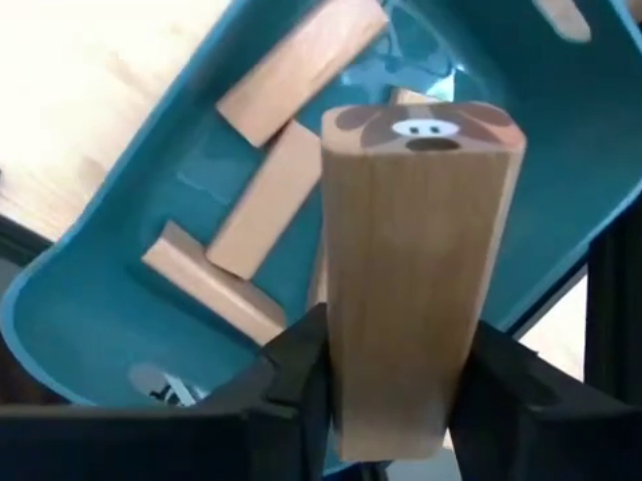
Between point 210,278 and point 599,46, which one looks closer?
point 599,46

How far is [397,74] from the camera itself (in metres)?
0.189

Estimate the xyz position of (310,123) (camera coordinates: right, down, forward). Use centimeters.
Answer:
(-0.4, -5.1, 18.9)

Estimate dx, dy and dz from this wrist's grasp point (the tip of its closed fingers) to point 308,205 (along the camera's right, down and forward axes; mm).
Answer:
(-22, -36, 102)

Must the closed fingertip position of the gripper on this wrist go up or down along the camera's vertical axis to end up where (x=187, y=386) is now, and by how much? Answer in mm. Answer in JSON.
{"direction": "down", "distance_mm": 44}

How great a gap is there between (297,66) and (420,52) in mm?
57

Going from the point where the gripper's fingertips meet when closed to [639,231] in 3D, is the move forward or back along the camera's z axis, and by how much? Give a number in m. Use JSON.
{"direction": "forward", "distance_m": 0.033}

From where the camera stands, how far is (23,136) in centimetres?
18.3

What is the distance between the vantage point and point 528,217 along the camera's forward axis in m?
0.170

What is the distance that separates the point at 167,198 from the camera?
200 mm

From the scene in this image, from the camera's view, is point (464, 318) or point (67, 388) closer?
point (464, 318)

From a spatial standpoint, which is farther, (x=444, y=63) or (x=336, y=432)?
(x=444, y=63)

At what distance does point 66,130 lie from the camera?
184mm

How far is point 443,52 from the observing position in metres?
0.187

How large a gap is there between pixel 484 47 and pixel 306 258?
12.6cm

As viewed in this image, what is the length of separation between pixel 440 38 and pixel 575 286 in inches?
7.02

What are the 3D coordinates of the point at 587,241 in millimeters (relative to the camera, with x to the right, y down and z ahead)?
(94, 0, 147)

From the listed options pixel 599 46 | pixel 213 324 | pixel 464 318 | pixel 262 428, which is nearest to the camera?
pixel 262 428

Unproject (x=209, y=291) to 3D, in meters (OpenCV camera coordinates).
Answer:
(-0.050, 0.024, 0.200)

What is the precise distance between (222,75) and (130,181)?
54 millimetres

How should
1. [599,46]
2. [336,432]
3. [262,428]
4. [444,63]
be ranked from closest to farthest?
1. [262,428]
2. [336,432]
3. [599,46]
4. [444,63]

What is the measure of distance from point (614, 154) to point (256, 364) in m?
0.145

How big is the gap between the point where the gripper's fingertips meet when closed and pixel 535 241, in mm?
88

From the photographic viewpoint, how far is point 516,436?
59mm

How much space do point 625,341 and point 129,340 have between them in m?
0.181

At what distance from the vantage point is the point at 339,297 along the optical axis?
67 mm

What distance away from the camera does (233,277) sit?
0.211m
